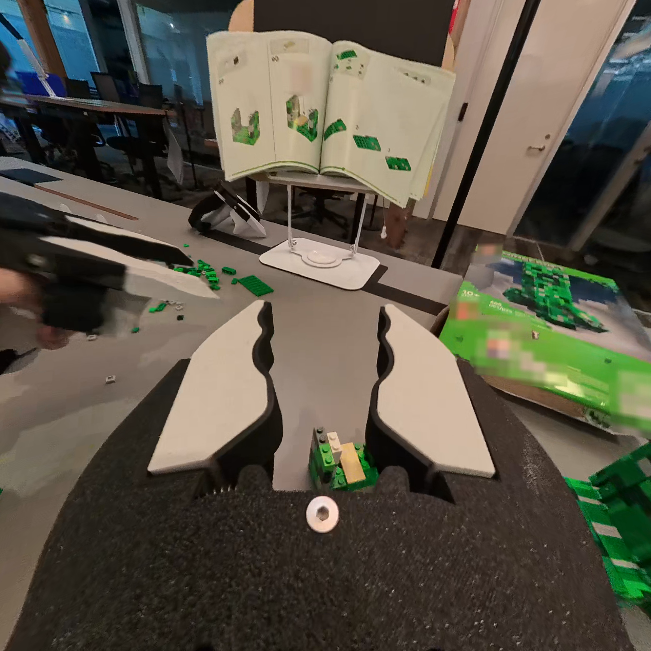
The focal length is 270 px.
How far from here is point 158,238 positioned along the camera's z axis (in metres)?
0.605

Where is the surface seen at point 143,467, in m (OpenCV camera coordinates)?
(-0.040, 0.031, 0.060)

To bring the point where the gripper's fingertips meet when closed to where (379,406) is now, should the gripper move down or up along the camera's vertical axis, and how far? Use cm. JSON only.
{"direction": "down", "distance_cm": 3.2}

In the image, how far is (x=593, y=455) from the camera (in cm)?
28.2

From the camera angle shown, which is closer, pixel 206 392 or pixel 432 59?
pixel 206 392

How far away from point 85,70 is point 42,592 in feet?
23.437

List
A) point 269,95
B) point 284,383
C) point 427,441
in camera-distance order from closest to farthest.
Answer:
1. point 427,441
2. point 284,383
3. point 269,95

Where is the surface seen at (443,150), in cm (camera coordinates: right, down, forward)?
(135.1, -201.2, 313.2)

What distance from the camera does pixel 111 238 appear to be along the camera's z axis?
0.210m

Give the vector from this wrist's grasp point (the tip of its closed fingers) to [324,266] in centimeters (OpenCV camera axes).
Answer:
(-0.1, -11.0, 40.9)

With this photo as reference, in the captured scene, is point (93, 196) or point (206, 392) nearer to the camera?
point (206, 392)

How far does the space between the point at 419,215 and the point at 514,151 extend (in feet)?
3.671

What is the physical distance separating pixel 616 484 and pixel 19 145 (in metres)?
6.485

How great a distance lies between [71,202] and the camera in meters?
0.809

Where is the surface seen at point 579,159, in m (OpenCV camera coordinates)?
(2.580, -1.688, 2.773)

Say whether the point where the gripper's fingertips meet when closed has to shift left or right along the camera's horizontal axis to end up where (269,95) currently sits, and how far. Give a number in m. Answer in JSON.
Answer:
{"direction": "left", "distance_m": 0.082}

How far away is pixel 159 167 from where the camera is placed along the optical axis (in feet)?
12.547

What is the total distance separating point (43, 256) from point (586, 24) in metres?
4.052

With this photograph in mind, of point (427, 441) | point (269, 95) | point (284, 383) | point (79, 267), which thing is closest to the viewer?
point (427, 441)

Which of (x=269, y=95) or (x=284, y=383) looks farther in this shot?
(x=269, y=95)

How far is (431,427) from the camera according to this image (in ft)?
0.227

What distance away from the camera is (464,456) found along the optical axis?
63 millimetres

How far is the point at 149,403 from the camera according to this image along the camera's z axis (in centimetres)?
7.5

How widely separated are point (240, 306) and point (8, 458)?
0.920 feet

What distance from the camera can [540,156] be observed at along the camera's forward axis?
2.842 meters

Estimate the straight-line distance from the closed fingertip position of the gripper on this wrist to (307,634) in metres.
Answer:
0.118

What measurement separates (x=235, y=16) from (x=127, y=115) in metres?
3.184
